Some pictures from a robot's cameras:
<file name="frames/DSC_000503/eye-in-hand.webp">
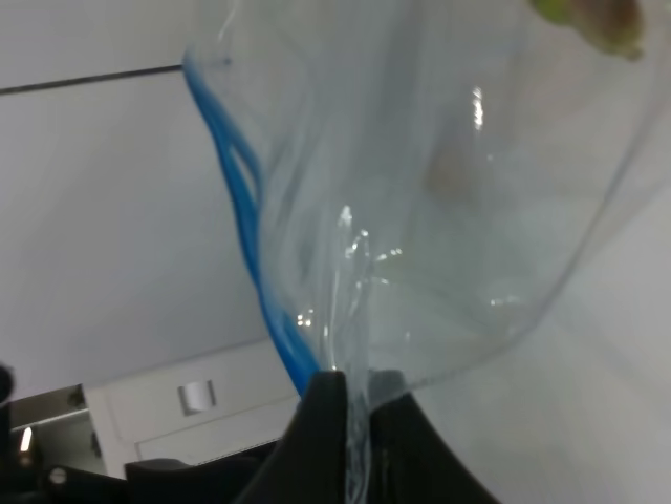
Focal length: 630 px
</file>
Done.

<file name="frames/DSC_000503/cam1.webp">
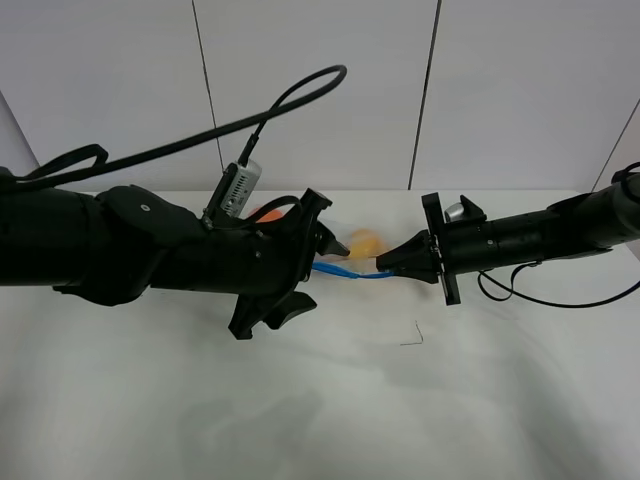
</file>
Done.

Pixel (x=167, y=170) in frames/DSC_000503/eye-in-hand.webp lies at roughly 67.2 centimeters from the camera.
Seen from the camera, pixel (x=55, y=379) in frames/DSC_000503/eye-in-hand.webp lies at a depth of 74.1 centimeters.
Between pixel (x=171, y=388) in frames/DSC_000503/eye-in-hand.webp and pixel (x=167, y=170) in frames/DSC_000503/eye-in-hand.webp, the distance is 59.3 centimeters.
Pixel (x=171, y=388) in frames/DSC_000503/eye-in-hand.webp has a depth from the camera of 115.1 centimeters.
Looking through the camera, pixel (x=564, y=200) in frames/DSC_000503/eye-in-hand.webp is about 30.6 centimeters away.
